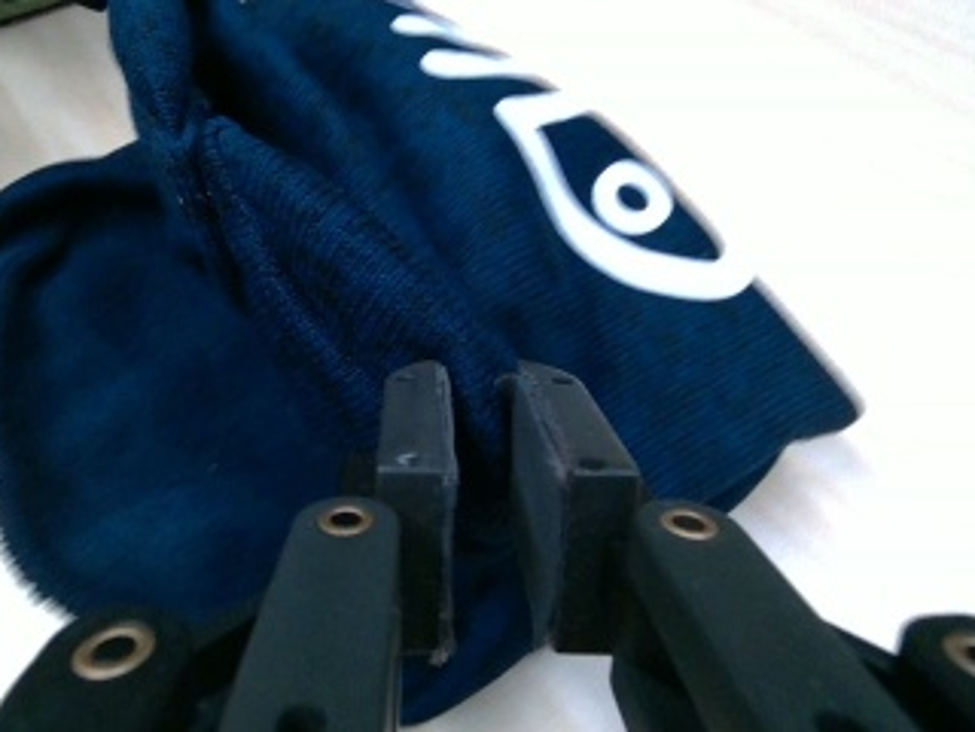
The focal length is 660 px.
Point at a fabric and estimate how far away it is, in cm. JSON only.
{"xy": [287, 239], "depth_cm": 10.8}
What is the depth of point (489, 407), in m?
0.10
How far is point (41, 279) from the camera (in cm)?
19.4
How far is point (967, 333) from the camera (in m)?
0.20
